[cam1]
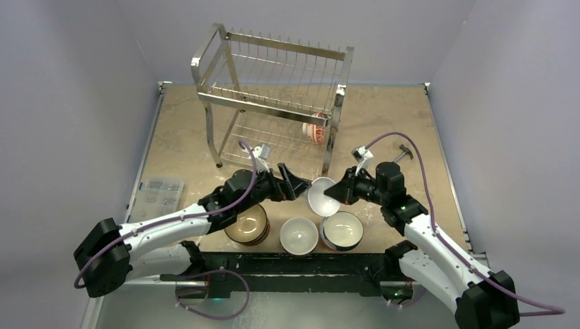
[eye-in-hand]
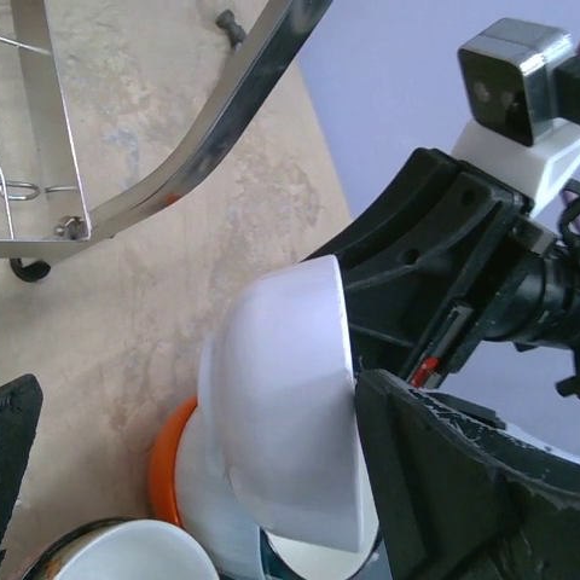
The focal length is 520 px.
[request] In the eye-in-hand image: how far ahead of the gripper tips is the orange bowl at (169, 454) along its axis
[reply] 5.0 cm
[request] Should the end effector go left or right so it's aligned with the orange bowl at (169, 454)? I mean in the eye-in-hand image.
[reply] left
